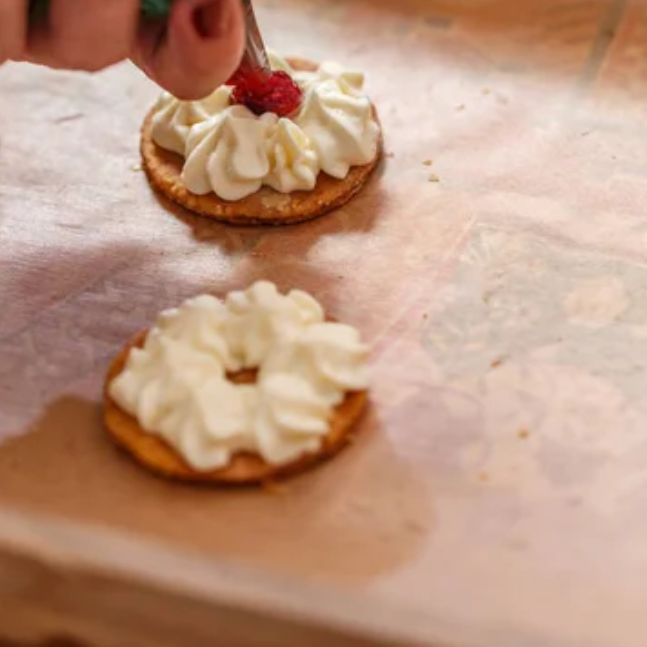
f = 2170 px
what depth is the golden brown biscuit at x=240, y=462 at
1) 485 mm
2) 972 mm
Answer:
1) 485 mm
